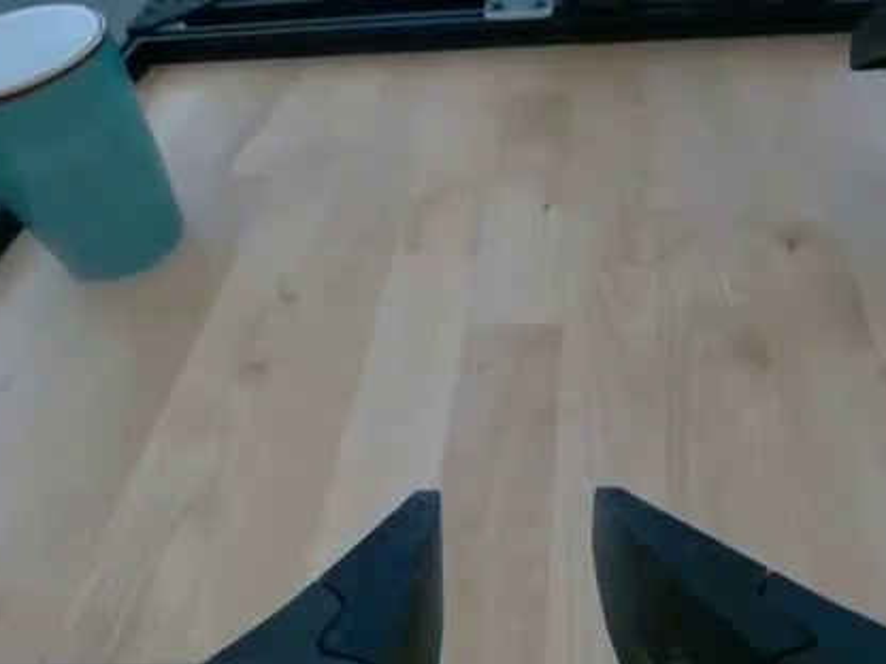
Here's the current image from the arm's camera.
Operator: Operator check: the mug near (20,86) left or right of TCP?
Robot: Left
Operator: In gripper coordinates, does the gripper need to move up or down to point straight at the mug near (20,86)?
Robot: Up
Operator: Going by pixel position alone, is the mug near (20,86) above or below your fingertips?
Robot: Above
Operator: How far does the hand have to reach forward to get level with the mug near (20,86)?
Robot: Approximately 229 mm
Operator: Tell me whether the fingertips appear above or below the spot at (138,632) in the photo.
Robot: Above
